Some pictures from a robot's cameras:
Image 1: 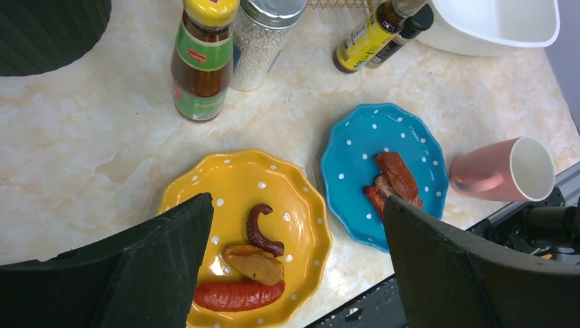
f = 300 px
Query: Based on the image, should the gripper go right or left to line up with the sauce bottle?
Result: Left
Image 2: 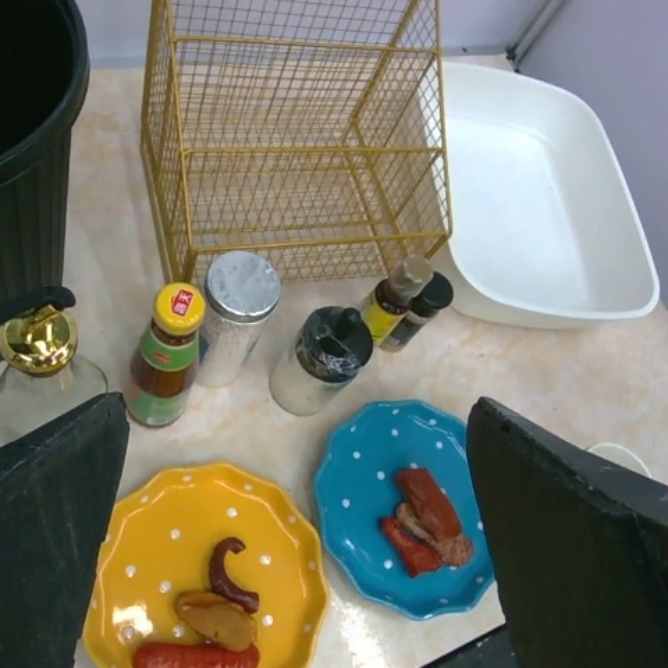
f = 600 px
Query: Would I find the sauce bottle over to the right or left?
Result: Left
